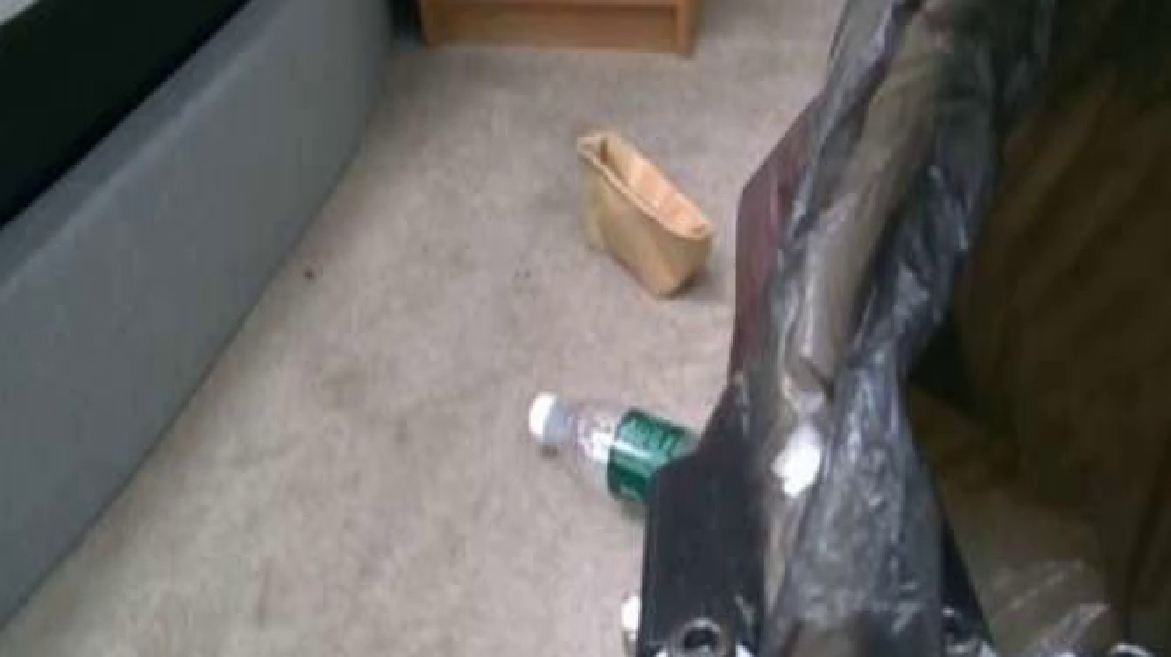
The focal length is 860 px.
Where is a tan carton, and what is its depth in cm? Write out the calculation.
Location: (645, 209)
Edge pixels: (580, 160), (700, 275)
Span in pixels = √((700 − 580)² + (275 − 160)²) = 166 px
Actual span ≈ 17.3 cm
Depth = focal length × actual span / span in pixels = 860 × 17.3 / 166 = 89.6 cm
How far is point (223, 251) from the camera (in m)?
0.824
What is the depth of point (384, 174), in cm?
102.1
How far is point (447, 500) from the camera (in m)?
0.723
